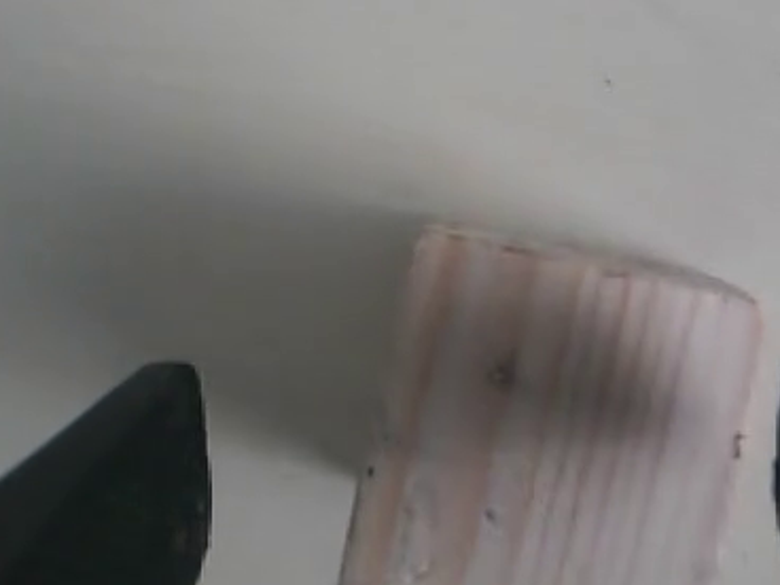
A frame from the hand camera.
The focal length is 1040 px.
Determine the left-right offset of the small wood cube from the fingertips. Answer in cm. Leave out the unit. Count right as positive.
0.7
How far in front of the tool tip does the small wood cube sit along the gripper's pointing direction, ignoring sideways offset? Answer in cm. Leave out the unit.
1.2
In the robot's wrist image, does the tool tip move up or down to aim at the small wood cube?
down
